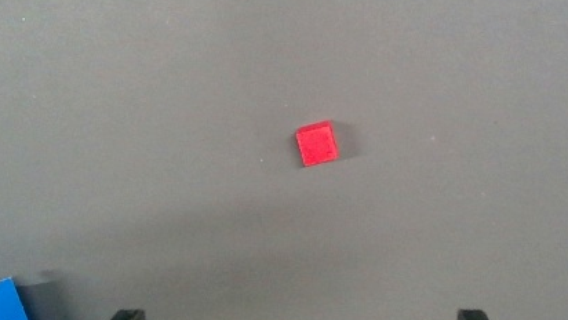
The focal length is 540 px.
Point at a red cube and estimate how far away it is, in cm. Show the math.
Position in the image: (317, 145)
Opposite edges: (312, 125), (321, 161)
Size in pixels = sqrt((321 - 312)**2 + (161 - 125)**2) = 37 px
Physical size ~ 4.0 cm
Distance = focal length * physical size / size in pixels = 540 * 4.0 / 37 = 58.4 cm
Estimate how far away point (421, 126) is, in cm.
58.6
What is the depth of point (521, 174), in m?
0.596
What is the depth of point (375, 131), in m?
0.587
